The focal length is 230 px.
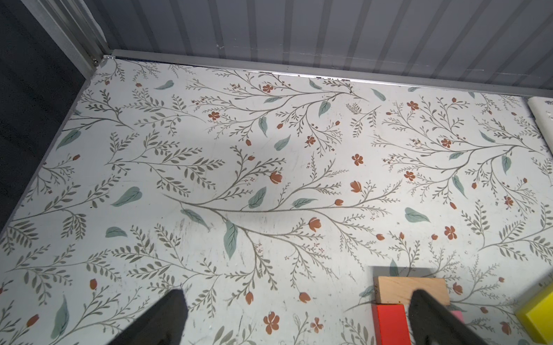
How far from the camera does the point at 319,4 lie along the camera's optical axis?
0.337m

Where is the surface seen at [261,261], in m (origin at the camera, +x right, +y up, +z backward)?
(-0.016, -0.091, -0.263)

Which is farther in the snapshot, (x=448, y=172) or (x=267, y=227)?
(x=448, y=172)

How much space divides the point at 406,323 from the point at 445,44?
15.85 inches

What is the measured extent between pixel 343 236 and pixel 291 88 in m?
0.228

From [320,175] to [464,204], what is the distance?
0.197 metres

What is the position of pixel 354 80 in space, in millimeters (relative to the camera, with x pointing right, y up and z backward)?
(133, 147, -389)

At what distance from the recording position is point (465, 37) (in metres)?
0.356

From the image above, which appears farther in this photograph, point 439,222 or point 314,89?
point 314,89

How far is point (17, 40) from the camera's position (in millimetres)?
324

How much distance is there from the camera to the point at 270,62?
430mm

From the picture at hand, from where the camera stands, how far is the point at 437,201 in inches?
11.64

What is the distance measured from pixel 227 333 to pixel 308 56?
397 mm

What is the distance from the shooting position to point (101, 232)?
0.275 meters

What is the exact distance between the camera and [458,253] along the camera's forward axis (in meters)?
0.268

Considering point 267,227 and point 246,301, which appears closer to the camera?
point 246,301

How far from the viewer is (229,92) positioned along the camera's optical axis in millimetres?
366

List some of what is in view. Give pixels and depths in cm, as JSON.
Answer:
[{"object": "tan block", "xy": [397, 286], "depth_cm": 24.0}]
